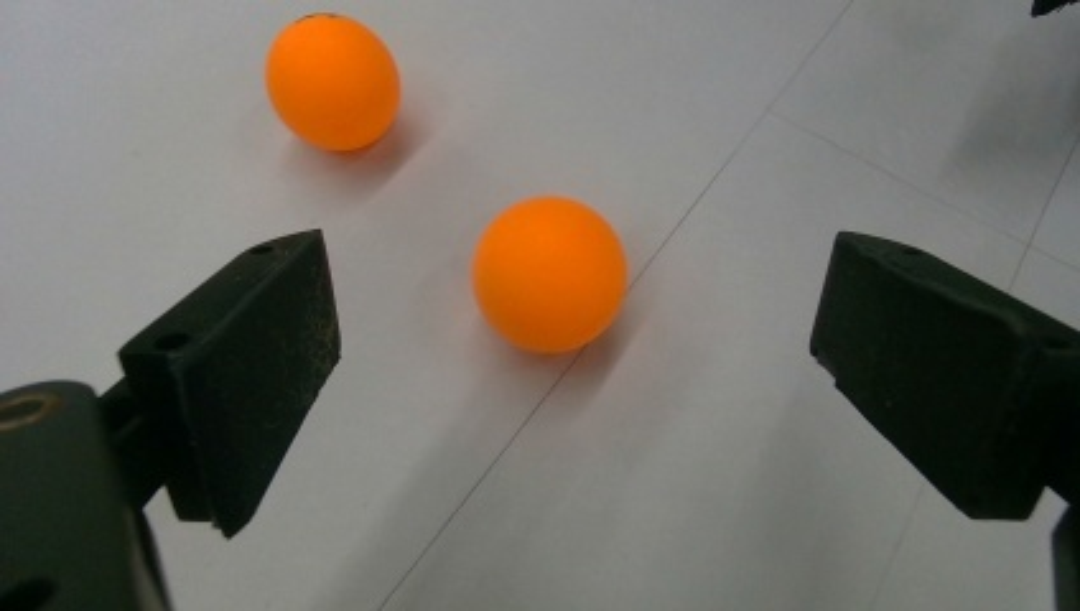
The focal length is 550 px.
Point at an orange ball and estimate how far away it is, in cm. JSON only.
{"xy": [332, 70], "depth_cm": 15.7}
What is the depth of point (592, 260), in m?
0.129
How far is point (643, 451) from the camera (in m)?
0.146
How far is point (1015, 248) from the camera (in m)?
0.176
